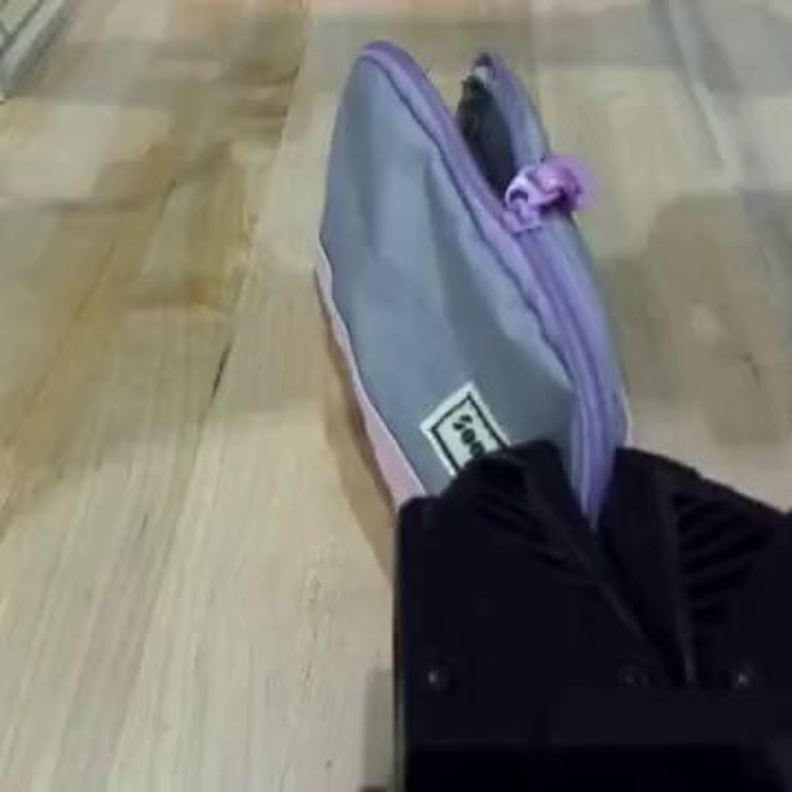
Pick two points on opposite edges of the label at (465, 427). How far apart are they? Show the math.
Physical size: about 1.8 cm
Edges: (434, 448), (489, 412)
Size in the image = sqrt((489 - 434)^2 + (448 - 412)^2) = 66 px
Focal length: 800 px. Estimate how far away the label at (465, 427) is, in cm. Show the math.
Depth = focal length * physical size / size in the image = 800 * 1.8 / 66 = 21.8 cm
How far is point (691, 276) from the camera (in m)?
0.353
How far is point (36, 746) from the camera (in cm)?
22.4
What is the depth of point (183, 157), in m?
0.406
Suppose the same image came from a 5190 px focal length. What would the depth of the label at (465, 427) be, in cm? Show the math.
Depth = focal length * physical size / size in the image = 5190 * 1.8 / 66 = 141.5 cm
